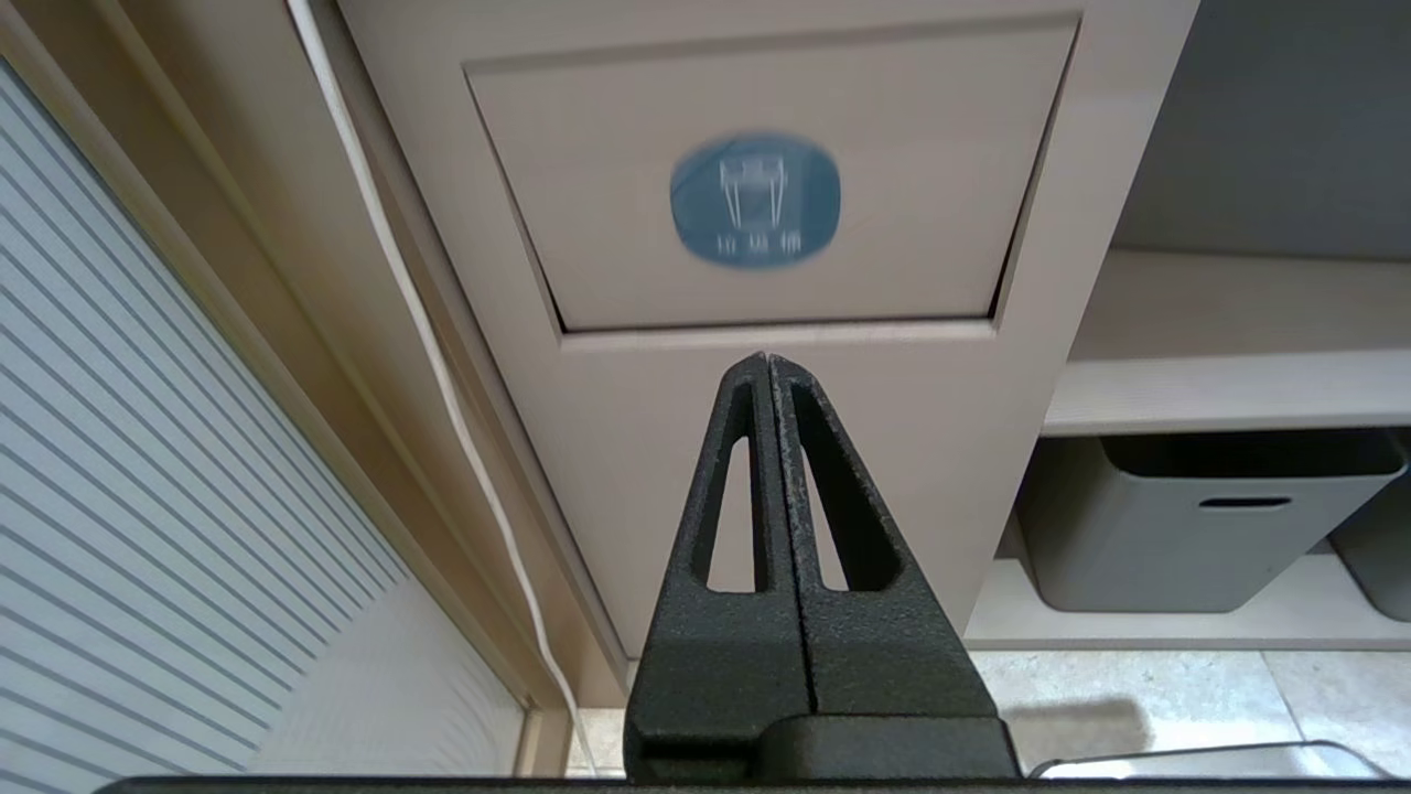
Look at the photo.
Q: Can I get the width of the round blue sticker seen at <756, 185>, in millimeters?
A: 101mm
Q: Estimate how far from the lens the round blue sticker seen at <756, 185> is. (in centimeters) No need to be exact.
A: 42cm
